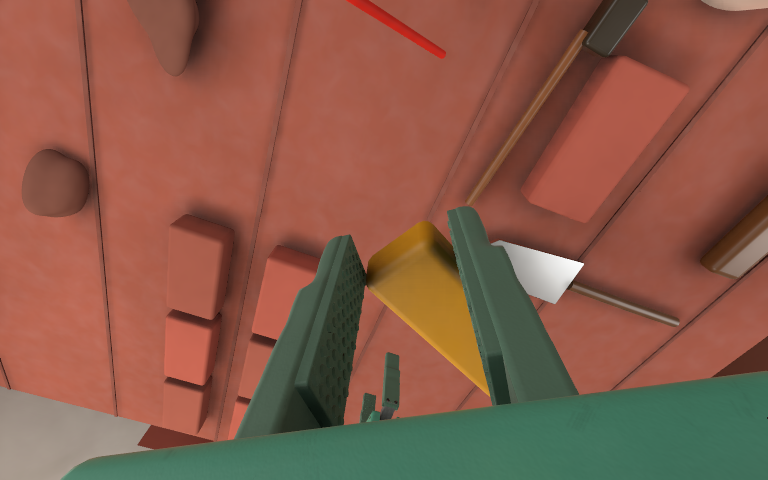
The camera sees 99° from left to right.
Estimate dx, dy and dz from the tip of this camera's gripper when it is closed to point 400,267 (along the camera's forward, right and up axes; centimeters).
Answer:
(-1.7, -0.2, -1.4)

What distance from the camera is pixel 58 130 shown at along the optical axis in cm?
56.9

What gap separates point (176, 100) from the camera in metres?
0.53

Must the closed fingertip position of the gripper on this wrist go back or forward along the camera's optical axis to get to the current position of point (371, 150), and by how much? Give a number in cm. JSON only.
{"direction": "forward", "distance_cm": 40.7}

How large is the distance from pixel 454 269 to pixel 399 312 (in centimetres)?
3.1

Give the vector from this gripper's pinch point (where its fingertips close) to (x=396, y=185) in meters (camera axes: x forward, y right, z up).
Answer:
(0.434, 0.013, 0.092)

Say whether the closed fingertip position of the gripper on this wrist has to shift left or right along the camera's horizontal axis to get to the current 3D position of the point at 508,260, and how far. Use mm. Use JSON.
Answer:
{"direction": "right", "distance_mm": 25}

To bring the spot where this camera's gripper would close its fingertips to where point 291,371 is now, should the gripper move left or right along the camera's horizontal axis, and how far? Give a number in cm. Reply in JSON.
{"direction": "left", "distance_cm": 3.0}

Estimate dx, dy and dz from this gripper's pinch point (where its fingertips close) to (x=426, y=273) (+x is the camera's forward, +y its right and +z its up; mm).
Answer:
(-17, 8, -17)

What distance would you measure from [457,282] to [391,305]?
0.03 meters

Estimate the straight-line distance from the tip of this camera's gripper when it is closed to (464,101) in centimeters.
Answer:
43.2

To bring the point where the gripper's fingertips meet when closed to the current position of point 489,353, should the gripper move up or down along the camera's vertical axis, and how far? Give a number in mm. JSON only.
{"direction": "down", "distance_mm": 27}

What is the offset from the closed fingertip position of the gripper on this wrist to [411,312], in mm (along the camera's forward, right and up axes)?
(-6, 3, -35)

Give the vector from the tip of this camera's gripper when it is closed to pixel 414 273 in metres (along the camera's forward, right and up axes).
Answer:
(-0.016, 0.003, -0.017)

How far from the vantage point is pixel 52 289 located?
756 millimetres

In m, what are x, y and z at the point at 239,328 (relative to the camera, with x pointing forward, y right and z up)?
(0.781, -0.341, -0.209)

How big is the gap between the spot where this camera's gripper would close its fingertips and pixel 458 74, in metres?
0.43

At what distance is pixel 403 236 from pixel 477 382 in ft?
0.28

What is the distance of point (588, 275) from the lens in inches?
25.50

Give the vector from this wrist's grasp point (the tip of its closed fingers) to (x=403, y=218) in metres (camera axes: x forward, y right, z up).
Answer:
(0.465, 0.027, 0.036)
